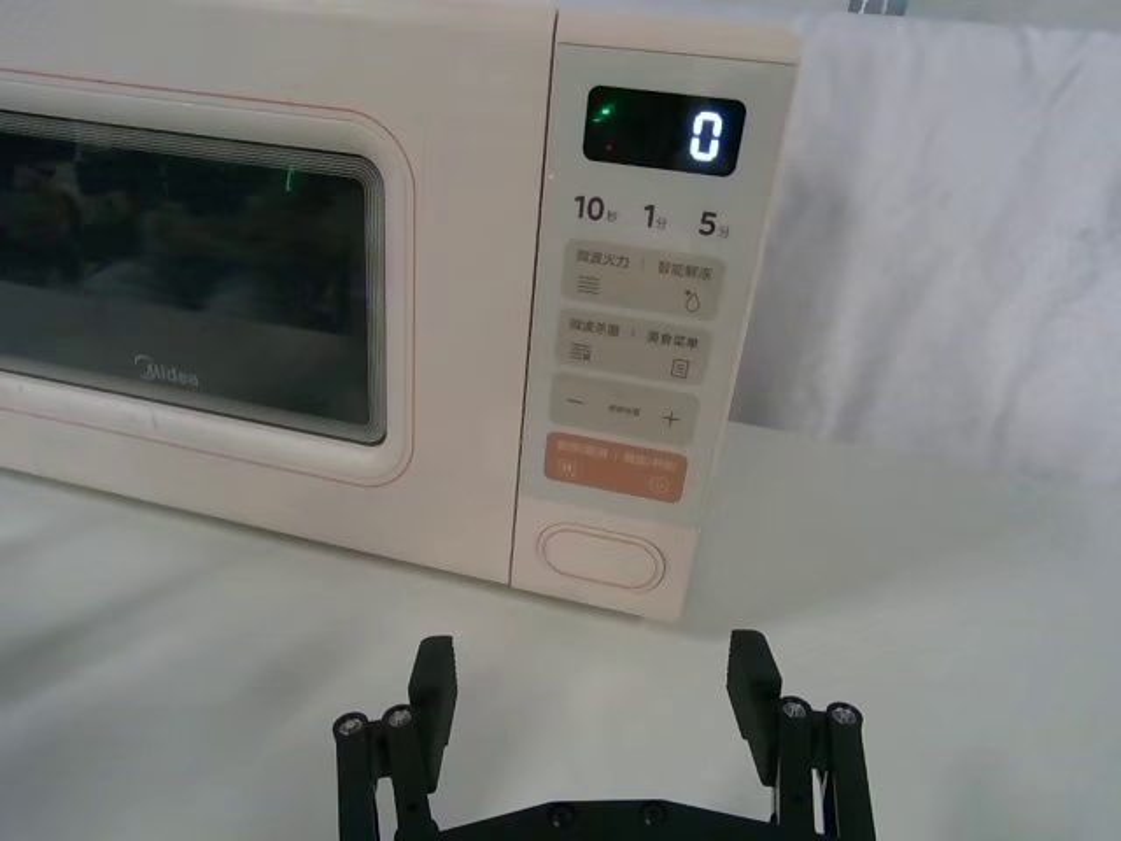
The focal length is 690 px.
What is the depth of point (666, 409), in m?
0.273
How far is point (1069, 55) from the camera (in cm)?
49.1
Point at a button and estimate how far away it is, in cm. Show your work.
Position in the image: (585, 552)
Edge pixels: (539, 544), (664, 569)
Size in the image = sqrt((664 - 539)**2 + (569 - 544)**2) = 127 px
Real size ~ 5.7 cm
Distance = focal length * real size / size in the image = 690 * 5.7 / 127 = 31.0 cm
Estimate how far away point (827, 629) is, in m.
0.346
